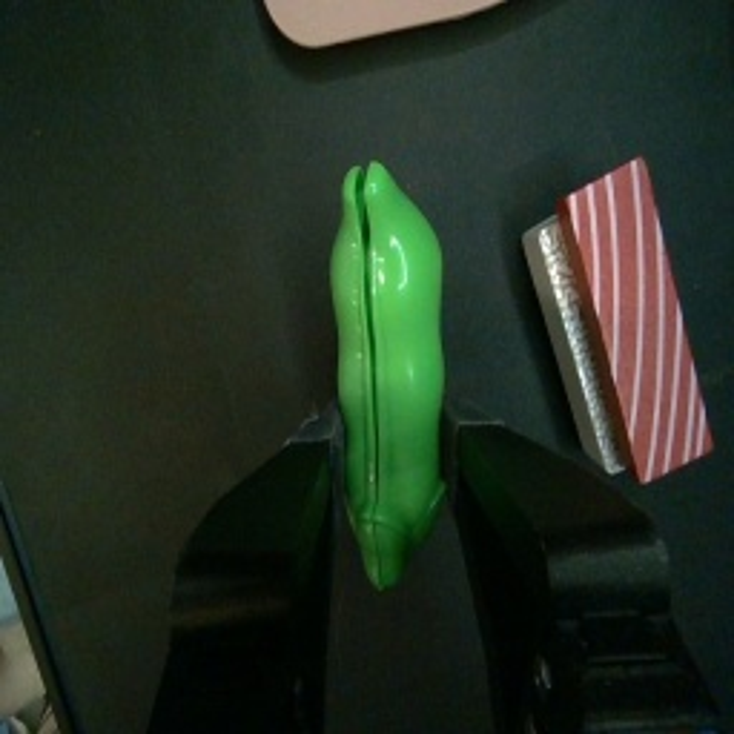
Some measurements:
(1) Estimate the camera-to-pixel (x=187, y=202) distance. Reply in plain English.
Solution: Estimated at 16.8 cm.
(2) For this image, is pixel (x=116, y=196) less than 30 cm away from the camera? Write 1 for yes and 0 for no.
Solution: 1
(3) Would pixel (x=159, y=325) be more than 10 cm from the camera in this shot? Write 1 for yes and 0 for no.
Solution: 1
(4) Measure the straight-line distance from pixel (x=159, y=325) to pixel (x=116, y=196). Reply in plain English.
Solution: Estimated: 3.9 cm.
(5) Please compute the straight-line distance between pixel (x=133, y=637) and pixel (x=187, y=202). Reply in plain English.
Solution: They're about 13.5 cm apart.
